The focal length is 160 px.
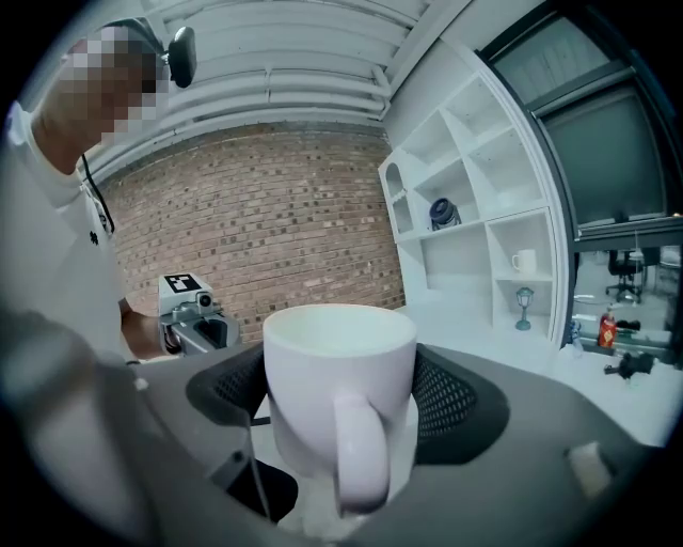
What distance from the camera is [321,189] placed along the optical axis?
1.22 m

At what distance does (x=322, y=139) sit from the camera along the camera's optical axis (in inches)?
47.92

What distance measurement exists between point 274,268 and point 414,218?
102.5cm

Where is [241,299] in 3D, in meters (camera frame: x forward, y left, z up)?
(1.043, 0.716, -0.215)

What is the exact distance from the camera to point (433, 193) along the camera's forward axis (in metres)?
1.00

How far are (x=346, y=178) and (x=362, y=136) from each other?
22.74 inches

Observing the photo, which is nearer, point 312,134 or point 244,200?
point 244,200

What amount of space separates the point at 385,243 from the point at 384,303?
53.3cm

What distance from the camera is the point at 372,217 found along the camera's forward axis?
1341 millimetres

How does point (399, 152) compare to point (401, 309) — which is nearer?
point (399, 152)

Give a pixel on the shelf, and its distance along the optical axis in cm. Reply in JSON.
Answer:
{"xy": [471, 233], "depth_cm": 88.3}

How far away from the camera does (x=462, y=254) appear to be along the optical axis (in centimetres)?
97.7

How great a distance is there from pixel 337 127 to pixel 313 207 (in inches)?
35.80

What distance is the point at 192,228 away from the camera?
0.93m

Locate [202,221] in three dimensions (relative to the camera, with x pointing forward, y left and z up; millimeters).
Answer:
(954, 1034, 357)

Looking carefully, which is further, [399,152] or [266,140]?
[266,140]

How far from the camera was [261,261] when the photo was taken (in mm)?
1090

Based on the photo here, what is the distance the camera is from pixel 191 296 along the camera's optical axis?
198 millimetres
